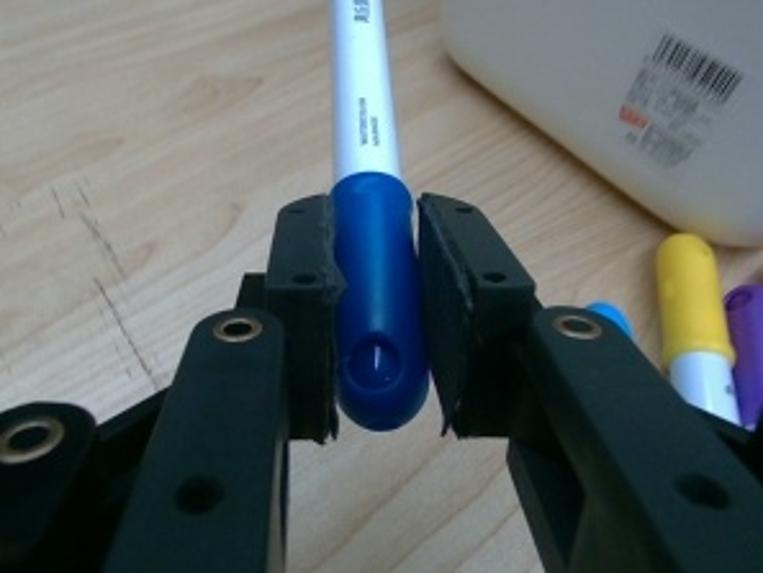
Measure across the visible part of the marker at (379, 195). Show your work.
Physical span ≈ 1.7 cm
Opposite edges: (333, 198), (410, 194)
Span in the image = √((410 − 333)² + (198 − 194)²) = 77 px
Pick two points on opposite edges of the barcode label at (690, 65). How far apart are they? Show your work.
Physical span ≈ 2.4 cm
Opposite edges: (659, 48), (733, 88)
Span in the image = √((733 − 659)² + (88 − 48)²) = 84 px
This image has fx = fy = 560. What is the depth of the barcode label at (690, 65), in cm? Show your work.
Depth = focal length × physical span ÷ span in the image = 560 × 2.4 ÷ 84 = 16.0 cm
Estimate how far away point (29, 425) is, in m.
0.062
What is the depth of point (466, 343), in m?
0.082
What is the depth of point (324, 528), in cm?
13.6
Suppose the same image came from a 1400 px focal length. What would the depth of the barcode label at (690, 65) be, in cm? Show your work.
Depth = focal length × physical span ÷ span in the image = 1400 × 2.4 ÷ 84 = 40.0 cm
